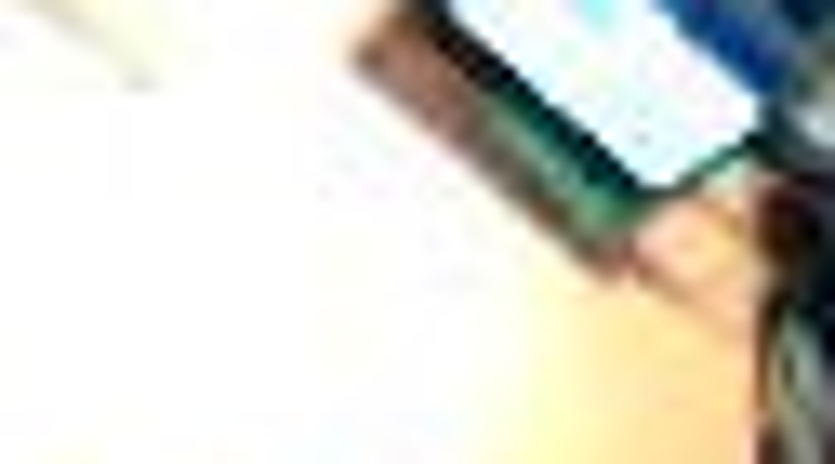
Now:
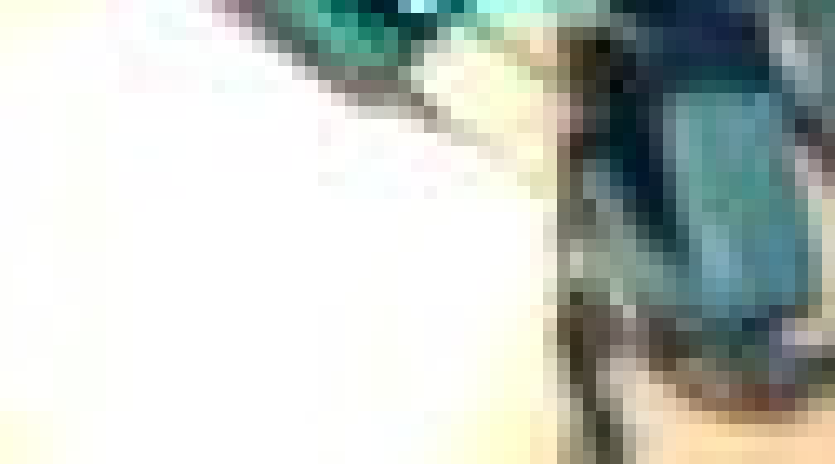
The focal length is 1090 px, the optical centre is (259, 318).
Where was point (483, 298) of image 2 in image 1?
[694, 445]
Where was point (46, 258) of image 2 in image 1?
[332, 418]
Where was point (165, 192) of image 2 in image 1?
[433, 353]
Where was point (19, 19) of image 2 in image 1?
[289, 176]
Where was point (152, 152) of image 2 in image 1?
[419, 314]
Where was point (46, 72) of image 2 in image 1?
[319, 232]
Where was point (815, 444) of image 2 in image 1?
out of view
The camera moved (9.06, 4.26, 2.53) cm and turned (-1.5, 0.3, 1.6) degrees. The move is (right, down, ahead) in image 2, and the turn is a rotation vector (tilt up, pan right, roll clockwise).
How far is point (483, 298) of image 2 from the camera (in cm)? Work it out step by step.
Same point in image 1: (694, 445)
Lens distortion: too large to triangulate
Depth by eye ≈ 37.6 cm
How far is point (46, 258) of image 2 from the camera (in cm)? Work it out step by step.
Same point in image 1: (332, 418)
Lens distortion: small
With the camera's turn undone = (332, 418) rotated by (1.5, -0.3, -1.6) degrees = (328, 387)
Disparity in x = 328 − 46 = 282 px
Pixels from centre = 328 − 259 = 69 px
Depth = (focal length × move right − pixels from centre × move ahead) / disparity = (1090 × 9.06 − 69 × 2.53) / 282 = (9875.4 − 174.57) / 282 = 9700.83 / 282 = 34.4 cm
